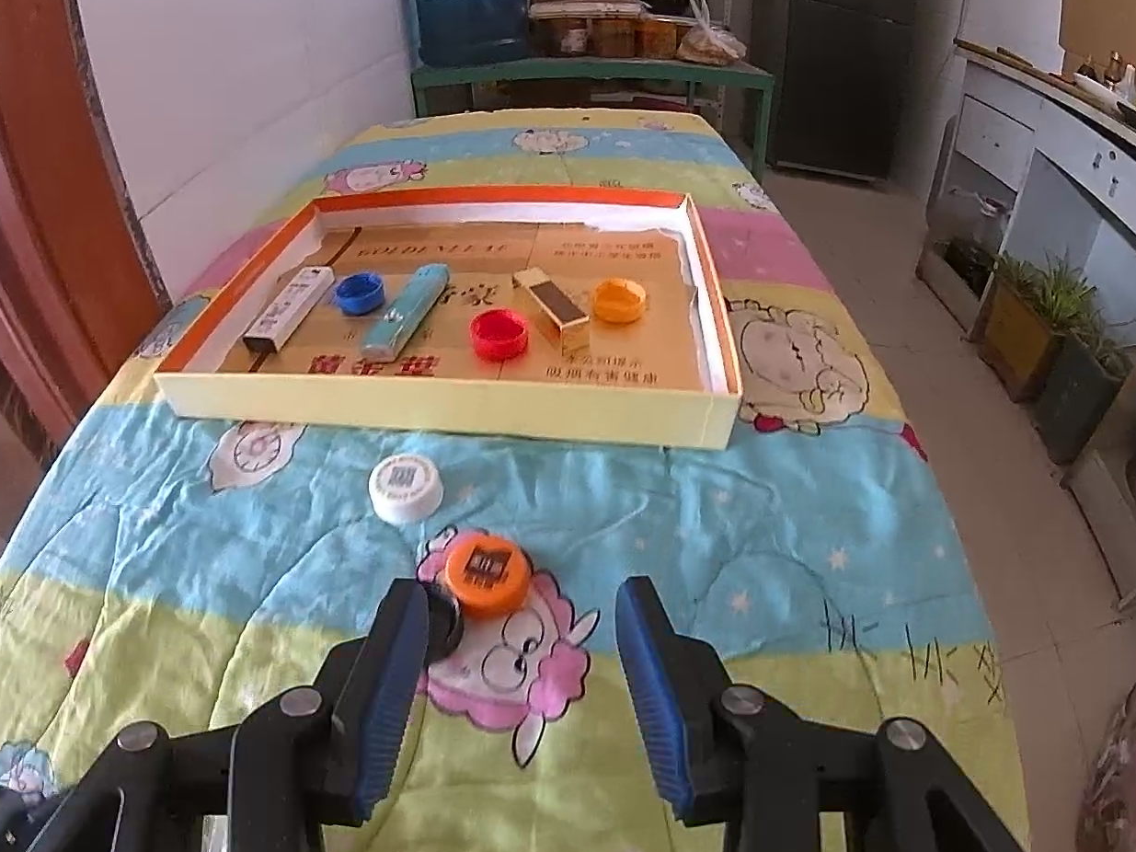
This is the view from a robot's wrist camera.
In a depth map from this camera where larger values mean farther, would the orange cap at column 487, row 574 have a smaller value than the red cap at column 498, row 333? Yes.
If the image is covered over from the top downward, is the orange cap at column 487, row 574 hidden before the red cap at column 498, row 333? No.
